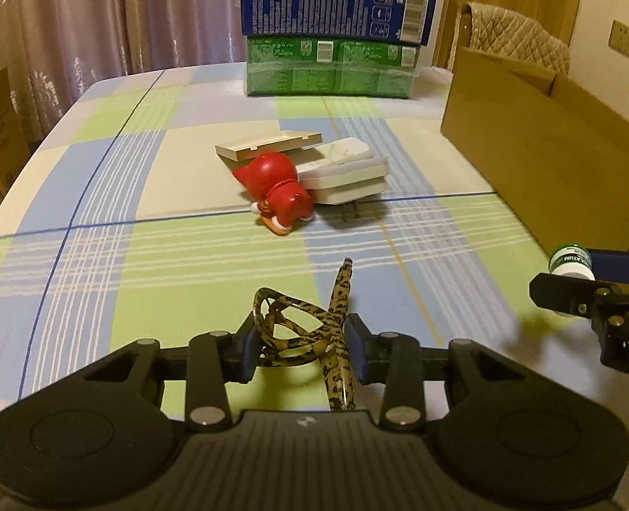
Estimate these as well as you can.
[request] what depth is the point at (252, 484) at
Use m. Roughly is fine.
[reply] 0.04m
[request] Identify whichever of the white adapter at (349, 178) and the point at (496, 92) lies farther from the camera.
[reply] The point at (496, 92)
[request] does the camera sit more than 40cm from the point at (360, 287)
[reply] No
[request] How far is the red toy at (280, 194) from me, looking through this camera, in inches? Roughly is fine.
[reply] 10in
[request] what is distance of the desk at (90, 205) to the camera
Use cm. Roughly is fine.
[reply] 27cm
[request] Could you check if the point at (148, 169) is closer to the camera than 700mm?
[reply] Yes
